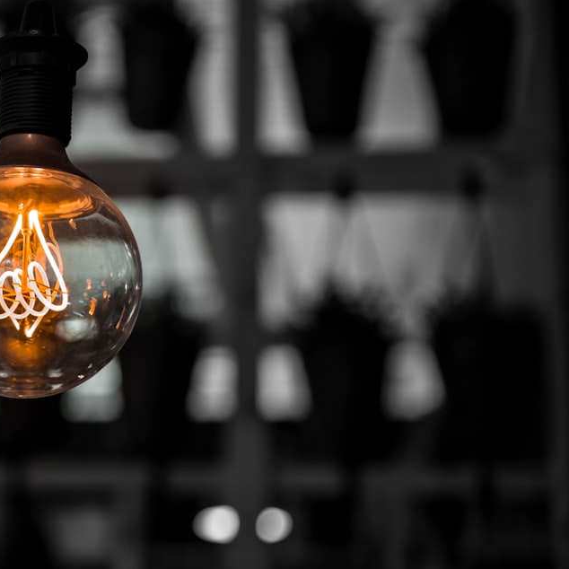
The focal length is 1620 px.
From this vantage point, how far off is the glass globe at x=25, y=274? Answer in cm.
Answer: 85.9 centimetres
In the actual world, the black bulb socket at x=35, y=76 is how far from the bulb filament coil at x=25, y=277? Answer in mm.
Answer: 111 millimetres
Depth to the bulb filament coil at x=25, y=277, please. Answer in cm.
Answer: 85.9 centimetres
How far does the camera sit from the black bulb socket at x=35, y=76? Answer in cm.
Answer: 87.8 centimetres
